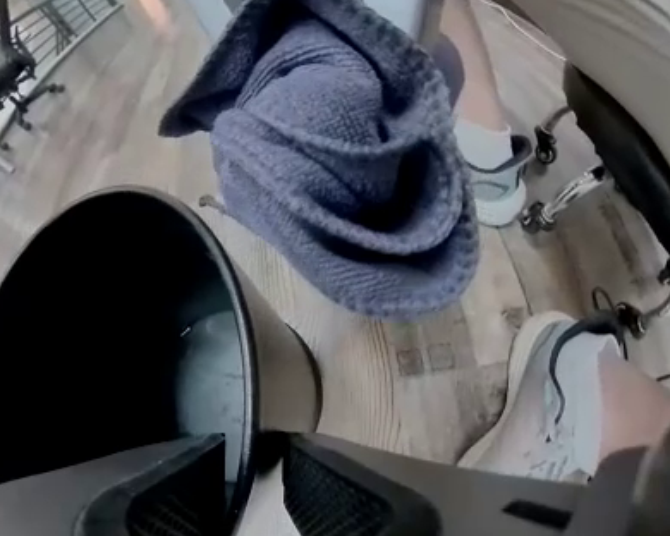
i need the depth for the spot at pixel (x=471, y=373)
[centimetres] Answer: 29.6 centimetres
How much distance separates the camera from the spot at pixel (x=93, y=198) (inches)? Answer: 3.7 inches
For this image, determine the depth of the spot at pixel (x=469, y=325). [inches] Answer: 12.6 inches
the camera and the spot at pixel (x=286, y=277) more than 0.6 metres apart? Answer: no
